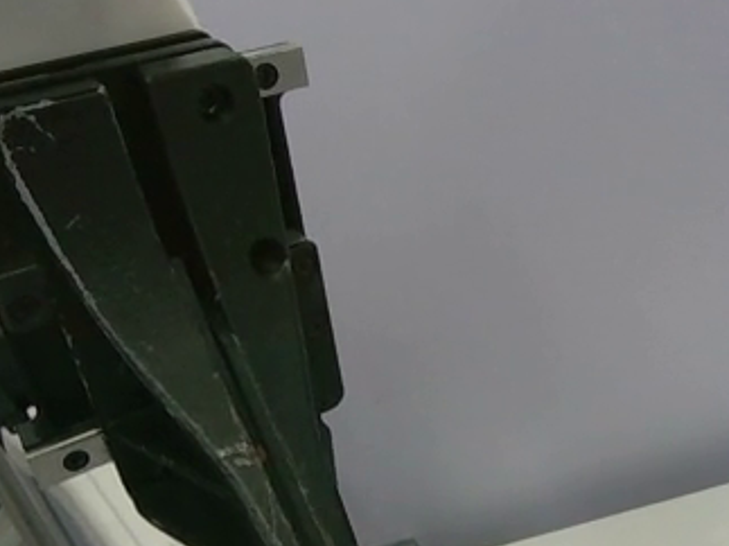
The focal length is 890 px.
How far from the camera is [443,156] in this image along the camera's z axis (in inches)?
25.28

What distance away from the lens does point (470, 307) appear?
688mm

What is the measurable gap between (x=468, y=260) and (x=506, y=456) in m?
0.175

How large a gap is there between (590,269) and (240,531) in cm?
53.7

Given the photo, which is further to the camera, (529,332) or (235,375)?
(529,332)

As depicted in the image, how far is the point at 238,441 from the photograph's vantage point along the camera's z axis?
6.54 inches

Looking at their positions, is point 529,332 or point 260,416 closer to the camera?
point 260,416

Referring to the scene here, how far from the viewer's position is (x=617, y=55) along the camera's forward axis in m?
0.614

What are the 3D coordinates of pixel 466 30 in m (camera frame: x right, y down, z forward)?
(0.069, -0.161, 0.602)

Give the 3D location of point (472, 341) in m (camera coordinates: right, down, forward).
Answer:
(0.086, 0.055, 0.698)

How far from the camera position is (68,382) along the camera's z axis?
8.18 inches

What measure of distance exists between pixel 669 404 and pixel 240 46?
42.4cm

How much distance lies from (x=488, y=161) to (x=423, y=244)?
0.080 metres

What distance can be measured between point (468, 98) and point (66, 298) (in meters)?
0.476

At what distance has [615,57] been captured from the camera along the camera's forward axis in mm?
614

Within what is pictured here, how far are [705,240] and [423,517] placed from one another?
13.14 inches

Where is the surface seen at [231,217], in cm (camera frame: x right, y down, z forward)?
(-2.5, -1.0, 17.6)

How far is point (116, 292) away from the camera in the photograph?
0.552ft

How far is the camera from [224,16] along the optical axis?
2.020ft

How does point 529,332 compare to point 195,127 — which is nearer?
point 195,127

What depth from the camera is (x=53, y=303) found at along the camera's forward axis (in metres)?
0.188
